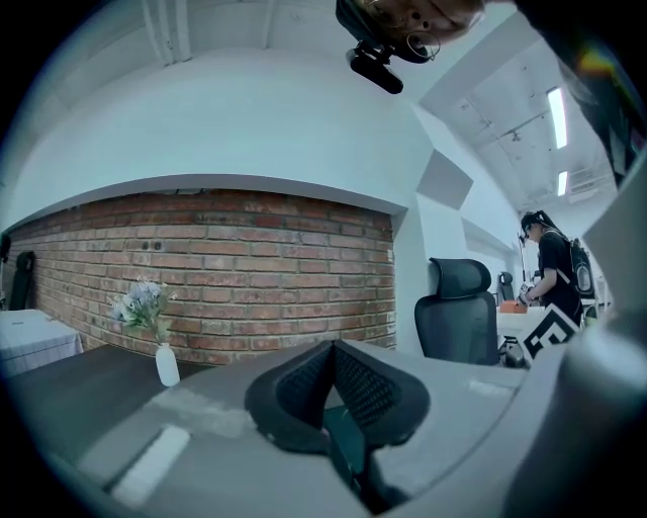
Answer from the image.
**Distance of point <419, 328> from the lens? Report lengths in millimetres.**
406 millimetres

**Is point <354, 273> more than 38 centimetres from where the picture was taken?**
yes

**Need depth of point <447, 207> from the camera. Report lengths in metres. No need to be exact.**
0.66 metres

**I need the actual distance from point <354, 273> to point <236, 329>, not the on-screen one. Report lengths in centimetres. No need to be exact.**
50 centimetres

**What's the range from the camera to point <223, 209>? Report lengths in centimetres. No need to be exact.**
49 centimetres

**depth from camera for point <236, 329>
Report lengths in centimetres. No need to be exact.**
46 centimetres

